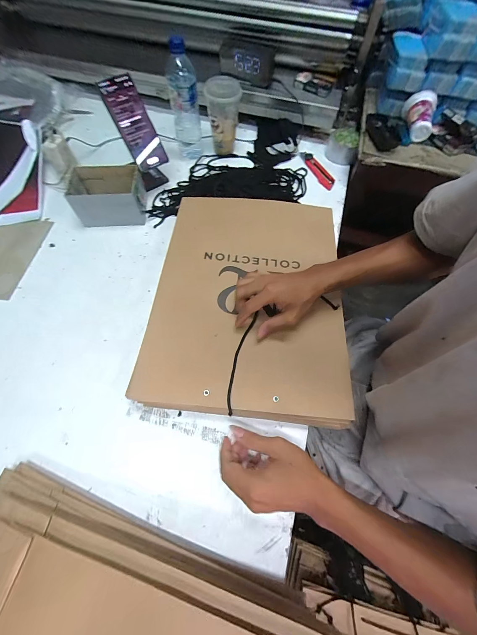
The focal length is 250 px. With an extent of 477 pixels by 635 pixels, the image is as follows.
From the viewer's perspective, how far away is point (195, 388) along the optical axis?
386mm

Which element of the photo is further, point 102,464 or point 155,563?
point 102,464

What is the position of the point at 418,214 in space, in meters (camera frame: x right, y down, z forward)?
(0.258, -0.148, 0.364)

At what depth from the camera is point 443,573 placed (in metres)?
0.249

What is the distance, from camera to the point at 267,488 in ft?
0.924

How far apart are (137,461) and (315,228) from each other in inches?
22.73

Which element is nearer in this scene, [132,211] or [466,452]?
[466,452]

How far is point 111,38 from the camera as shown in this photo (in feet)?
2.695

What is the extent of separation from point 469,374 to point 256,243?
1.643 feet

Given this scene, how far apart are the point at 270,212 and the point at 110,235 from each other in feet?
1.199

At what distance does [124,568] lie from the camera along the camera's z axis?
0.283 m

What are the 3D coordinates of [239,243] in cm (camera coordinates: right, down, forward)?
(0.4, -18.4, 62.7)

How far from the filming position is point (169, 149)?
2.339 ft

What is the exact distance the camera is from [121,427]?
0.401 m

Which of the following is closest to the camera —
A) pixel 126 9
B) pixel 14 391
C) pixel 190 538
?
pixel 190 538

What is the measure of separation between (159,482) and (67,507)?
0.115m

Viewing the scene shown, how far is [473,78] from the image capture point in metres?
0.578

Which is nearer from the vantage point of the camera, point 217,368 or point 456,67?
point 217,368

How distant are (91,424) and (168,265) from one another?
0.959 ft

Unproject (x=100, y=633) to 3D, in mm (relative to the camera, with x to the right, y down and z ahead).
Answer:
(-144, 329, 264)

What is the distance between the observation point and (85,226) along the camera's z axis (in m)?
0.579

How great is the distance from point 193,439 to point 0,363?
0.363m

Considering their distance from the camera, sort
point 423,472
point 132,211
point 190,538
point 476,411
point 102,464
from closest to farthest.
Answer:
point 476,411 < point 423,472 < point 190,538 < point 102,464 < point 132,211
